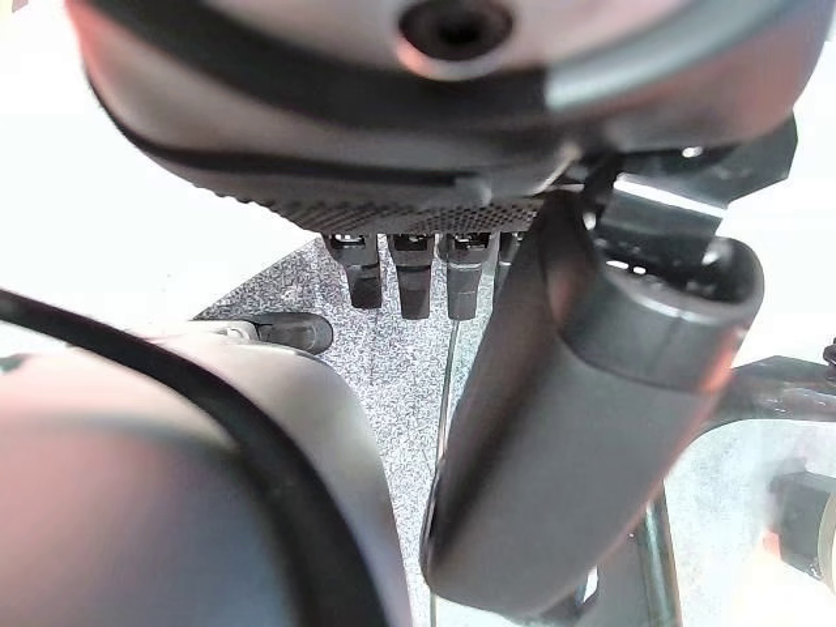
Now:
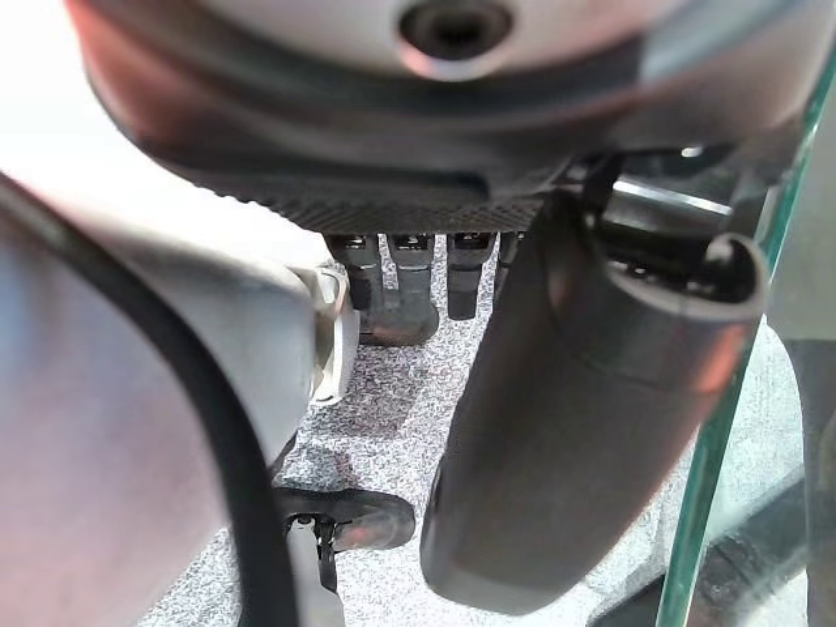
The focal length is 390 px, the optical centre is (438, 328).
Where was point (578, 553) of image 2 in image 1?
on the gripper
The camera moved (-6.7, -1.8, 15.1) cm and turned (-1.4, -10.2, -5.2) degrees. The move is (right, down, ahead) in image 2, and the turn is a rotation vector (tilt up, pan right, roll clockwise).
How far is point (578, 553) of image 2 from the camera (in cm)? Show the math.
In image 1: it moves with the camera, so can't triangulate
Estimated depth: about 7.7 cm
